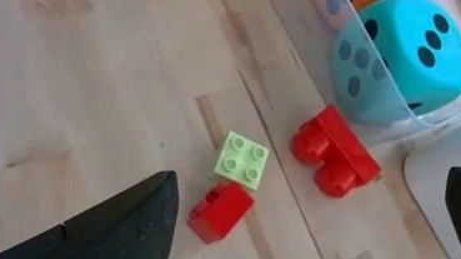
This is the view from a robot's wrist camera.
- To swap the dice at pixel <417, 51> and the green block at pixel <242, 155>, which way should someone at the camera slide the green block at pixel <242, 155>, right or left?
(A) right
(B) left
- (A)
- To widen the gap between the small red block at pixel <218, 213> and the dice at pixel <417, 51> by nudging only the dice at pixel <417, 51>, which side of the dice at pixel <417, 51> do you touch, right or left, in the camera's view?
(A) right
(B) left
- (B)
